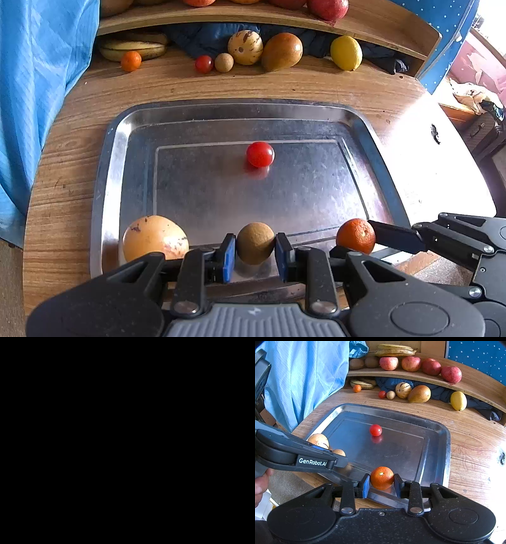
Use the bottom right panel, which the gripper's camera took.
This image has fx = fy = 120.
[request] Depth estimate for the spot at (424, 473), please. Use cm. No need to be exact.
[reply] 19 centimetres
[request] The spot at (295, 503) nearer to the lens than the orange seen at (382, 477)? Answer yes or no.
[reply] yes
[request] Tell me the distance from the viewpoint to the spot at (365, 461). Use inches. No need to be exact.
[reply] 8 inches
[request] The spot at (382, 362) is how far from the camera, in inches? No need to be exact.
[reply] 12 inches
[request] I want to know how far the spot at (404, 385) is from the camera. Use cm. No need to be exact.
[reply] 30 centimetres
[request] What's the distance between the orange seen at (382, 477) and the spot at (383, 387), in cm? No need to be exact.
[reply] 33 centimetres
